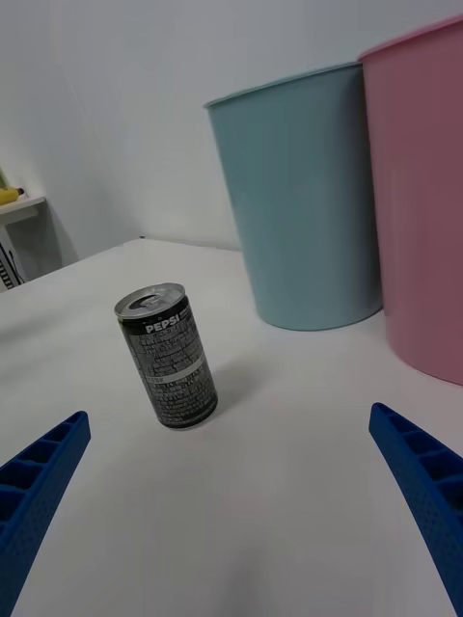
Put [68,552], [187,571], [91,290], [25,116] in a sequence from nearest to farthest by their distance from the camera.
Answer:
[187,571] → [68,552] → [91,290] → [25,116]

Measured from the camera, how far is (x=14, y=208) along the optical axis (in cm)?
144.2

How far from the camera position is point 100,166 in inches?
37.23

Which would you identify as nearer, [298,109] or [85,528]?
[85,528]

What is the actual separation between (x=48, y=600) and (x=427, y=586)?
0.623 ft

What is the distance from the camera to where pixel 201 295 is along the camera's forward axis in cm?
52.8

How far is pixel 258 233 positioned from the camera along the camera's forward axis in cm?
35.9

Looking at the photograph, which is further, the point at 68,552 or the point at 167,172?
the point at 167,172

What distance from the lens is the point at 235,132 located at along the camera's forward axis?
1.037 ft

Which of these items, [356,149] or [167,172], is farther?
[167,172]

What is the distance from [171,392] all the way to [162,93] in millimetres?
560

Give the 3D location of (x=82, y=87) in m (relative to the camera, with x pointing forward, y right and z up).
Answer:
(0.834, -0.322, 0.499)

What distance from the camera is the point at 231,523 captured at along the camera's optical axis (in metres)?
0.21

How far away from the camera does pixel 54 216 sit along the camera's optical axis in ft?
4.80

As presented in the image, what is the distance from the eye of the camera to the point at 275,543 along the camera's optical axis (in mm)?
199

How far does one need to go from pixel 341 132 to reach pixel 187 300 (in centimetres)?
17.8

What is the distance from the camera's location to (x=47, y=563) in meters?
0.22

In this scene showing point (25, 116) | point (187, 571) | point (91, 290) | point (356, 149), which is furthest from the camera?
point (25, 116)

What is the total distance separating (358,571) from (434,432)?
0.10 meters

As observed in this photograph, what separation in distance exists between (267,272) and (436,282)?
0.530 feet

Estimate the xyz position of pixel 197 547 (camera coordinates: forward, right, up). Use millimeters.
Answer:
(207, -17, -130)

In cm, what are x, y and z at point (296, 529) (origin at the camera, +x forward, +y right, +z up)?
(20.3, 3.7, -11.8)

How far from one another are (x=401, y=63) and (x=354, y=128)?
9.1cm
